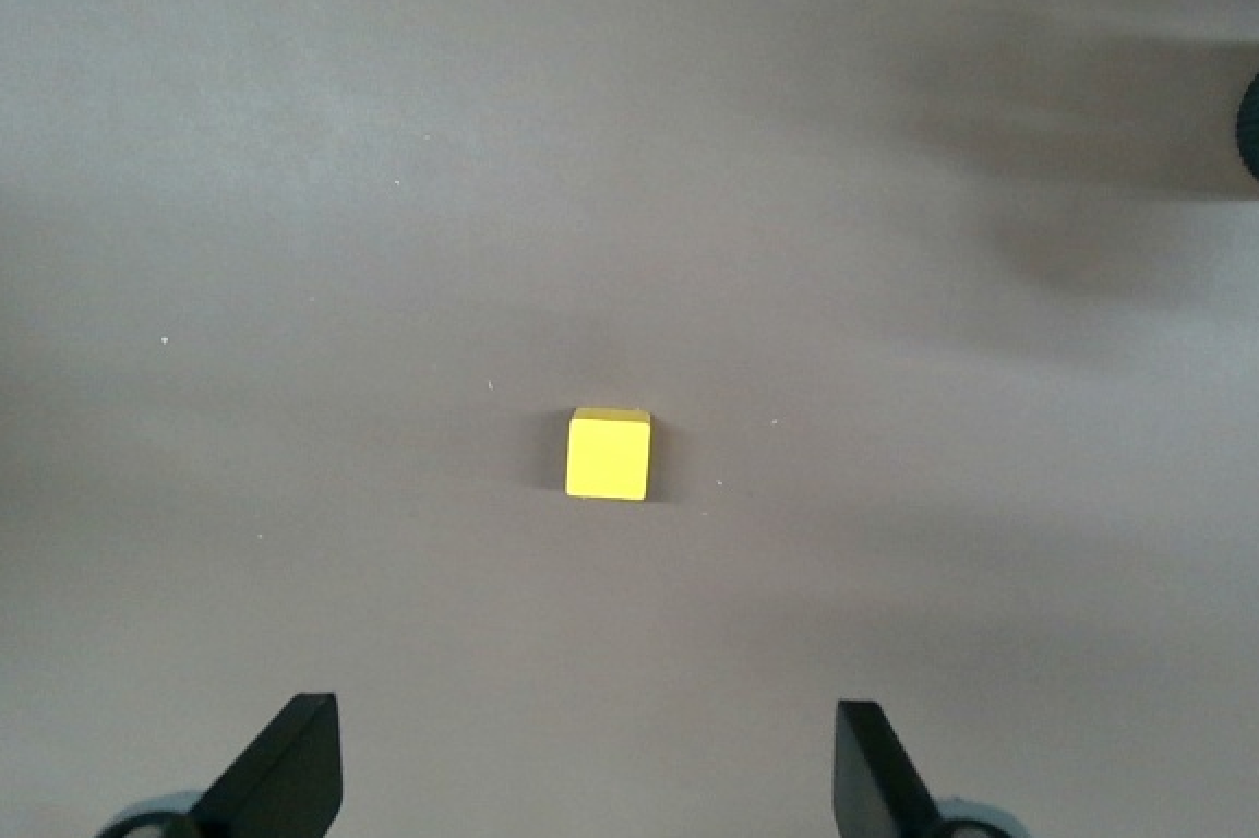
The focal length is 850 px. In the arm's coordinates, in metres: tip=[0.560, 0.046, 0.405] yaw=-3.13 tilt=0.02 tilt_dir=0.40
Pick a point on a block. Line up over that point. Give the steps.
Block: at (607, 455)
Going straight down, the gripper lands at: (641, 438)
Error right in the image ≈ -0.021 m
Error up in the image ≈ -0.010 m
Image right, in the arm's axes = (cos(yaw), sin(yaw)) = (cos(-3.13), sin(-3.13)) = (-1.000, -0.012)
Image up, in the arm's axes = (-sin(yaw), cos(yaw)) = (0.012, -1.000)
Move = error right · image right + error up · image up = -0.021 · (-1.000, -0.012) + (-0.010) · (0.012, -1.000) = (0.021, 0.010) m
Goal = tip + move = (0.560, 0.046) + (0.021, 0.010) = (0.581, 0.056) m
Length of the move = √(0.021² + 0.010²) = 0.023 m
Lined up to begin with (within 0.02 m)? 0.023 ≥ 0.02, so no
